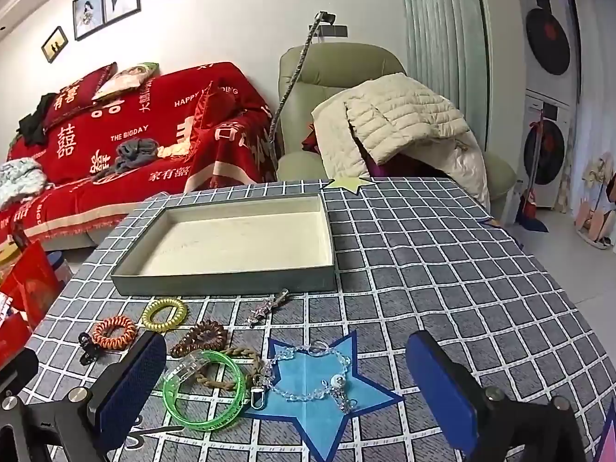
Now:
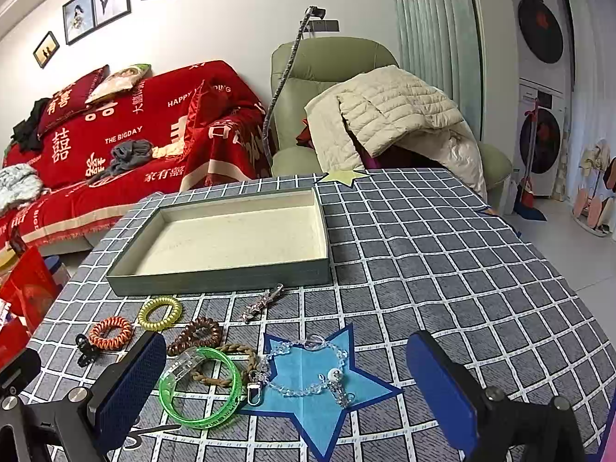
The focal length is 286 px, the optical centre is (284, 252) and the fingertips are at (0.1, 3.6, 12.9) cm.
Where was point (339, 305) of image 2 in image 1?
[343, 312]
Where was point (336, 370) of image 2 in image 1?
[339, 376]
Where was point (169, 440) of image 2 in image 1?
[171, 441]
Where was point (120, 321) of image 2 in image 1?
[123, 321]
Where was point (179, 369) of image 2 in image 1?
[183, 371]
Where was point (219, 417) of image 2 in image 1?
[223, 420]
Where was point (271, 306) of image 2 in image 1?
[275, 311]
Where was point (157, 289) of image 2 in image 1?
[161, 290]
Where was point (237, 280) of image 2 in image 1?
[242, 283]
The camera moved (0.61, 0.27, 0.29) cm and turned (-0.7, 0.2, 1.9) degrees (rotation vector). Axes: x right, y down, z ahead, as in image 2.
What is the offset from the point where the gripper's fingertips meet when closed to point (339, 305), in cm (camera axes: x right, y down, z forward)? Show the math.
In image 1: (343, 312)
Lens distortion: small
Corrected for the turn = (343, 312) rotated by (0.7, -0.2, -1.9) degrees = (344, 306)
Shift in x = 344 - 339 = 5 px, too small to triangulate
Depth by eye ≈ 29.5 cm
Right of the camera ≈ 5.8 cm
Down from the camera ≈ 5.6 cm
From the fingertips = (right, down, depth) - fingertips = (5.8, 5.6, 29.5) - (0.1, 3.6, 12.9) = (5.7, 2.0, 16.6) cm
Between the fingers? no
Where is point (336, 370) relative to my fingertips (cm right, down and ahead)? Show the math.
In image 1: (339, 376)
Lens distortion: small
Corrected for the turn = (339, 376) rotated by (0.7, -0.2, -1.9) degrees = (342, 370)
Shift in x = 342 - 336 = 6 px, too small to triangulate
Depth by eye ≈ 22.0 cm
Right of the camera ≈ 4.3 cm
Down from the camera ≈ 9.8 cm
From the fingertips = (right, down, depth) - fingertips = (4.3, 9.8, 22.0) - (0.1, 3.6, 12.9) = (4.2, 6.2, 9.1) cm
Between the fingers? no
